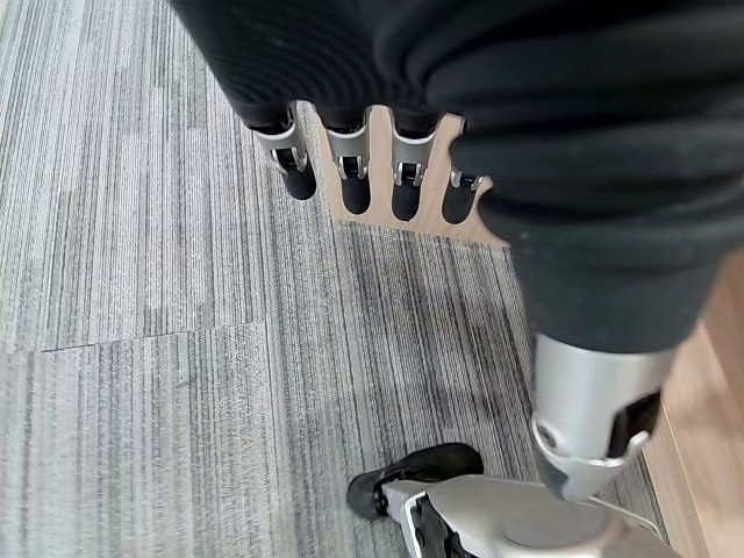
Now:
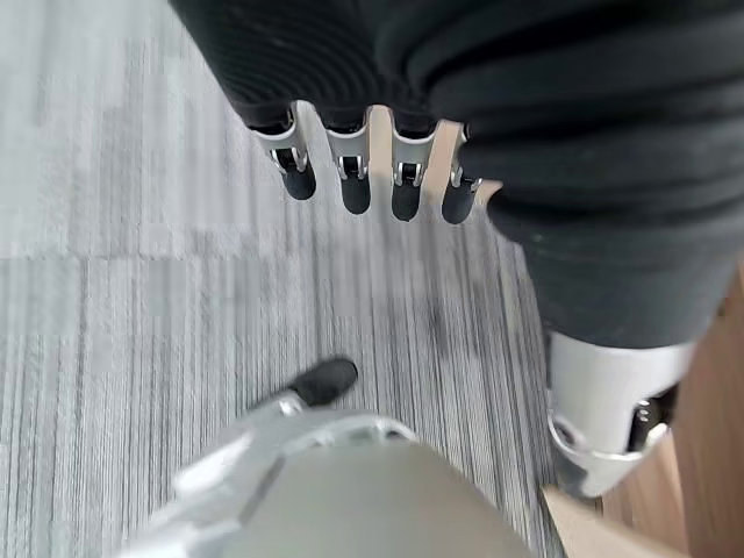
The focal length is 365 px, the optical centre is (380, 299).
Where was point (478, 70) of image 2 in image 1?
on the gripper
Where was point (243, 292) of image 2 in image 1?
[199, 370]
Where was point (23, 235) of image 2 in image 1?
out of view
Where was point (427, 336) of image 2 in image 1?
[417, 401]
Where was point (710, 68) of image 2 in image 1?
on the gripper
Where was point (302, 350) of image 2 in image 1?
[268, 433]
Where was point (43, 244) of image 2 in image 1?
out of view
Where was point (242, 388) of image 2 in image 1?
[198, 487]
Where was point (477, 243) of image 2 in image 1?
[467, 283]
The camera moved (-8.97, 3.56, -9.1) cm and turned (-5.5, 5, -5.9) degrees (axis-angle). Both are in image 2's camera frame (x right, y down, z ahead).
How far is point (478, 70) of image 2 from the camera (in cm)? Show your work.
Match in image 1: it moves with the camera, so can't triangulate
Depth ≈ 5.2 cm
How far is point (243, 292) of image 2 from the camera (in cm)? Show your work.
Match in image 1: (199, 370)
Lens distortion: small
Corrected for the turn = (199, 370) rotated by (5.5, -5, 5.9) degrees = (155, 316)
Parallax in x = 155 - 243 = -88 px
Pixels from centre = 155 - 380 = -225 px
Depth = (focal length * move right - pixels from centre * move ahead) / parallax = (365 * (-8.97) - (-225) * (-9.1)) / (-88) = (-3274.05 - 2047.5) / (-88) = -5321.55 / (-88) = 60.5 cm
